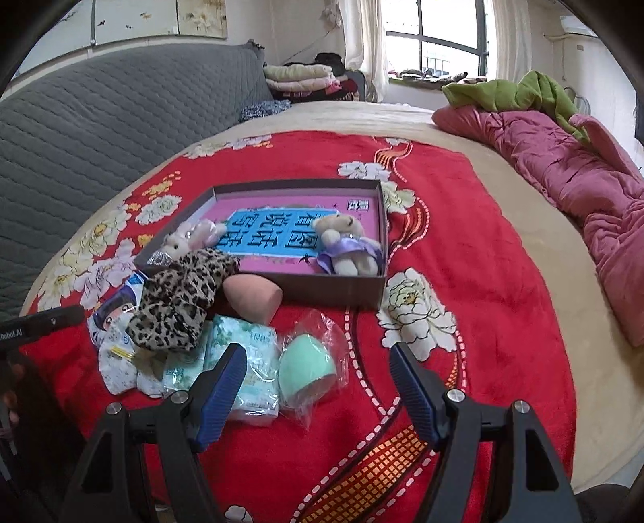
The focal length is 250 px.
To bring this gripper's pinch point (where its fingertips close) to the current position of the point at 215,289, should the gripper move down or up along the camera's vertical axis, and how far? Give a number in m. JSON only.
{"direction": "up", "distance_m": 0.031}

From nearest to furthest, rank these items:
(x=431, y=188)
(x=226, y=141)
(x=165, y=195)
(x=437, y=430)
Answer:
(x=437, y=430) → (x=431, y=188) → (x=165, y=195) → (x=226, y=141)

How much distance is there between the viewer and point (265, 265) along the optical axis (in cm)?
26.8

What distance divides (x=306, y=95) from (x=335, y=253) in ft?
5.996

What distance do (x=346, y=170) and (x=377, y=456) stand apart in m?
0.454

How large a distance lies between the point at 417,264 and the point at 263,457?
235 mm

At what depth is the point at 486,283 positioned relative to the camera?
23.2cm

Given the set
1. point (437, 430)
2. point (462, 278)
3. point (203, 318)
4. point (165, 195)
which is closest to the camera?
point (437, 430)

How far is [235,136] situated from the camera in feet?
2.519

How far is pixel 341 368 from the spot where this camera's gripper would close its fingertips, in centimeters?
5.0

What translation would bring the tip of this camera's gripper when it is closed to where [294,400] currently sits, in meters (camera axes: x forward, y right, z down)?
(0.021, -0.018, 0.042)

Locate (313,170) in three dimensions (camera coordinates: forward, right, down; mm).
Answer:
(454, -12, -220)

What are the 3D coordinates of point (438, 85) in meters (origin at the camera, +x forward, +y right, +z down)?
(1.799, 1.283, -2.121)

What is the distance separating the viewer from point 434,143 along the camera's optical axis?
2.054 feet

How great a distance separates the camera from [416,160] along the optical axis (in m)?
0.477

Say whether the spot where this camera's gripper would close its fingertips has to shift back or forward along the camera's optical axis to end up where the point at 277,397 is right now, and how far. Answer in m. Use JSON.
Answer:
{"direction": "forward", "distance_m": 0.026}

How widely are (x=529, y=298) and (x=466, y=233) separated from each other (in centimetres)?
12.6

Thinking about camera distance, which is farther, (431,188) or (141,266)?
(431,188)

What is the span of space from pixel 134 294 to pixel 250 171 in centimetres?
37.1

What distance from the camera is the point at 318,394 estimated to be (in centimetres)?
15.6

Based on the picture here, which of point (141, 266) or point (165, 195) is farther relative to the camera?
point (165, 195)

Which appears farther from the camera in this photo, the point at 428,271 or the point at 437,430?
the point at 428,271

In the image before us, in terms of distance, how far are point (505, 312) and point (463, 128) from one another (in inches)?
35.20

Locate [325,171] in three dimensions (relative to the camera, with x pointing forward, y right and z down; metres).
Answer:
(0.446, 0.012, -0.215)

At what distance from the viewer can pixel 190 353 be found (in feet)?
0.562

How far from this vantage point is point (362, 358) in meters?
0.187

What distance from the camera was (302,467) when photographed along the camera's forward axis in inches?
5.10
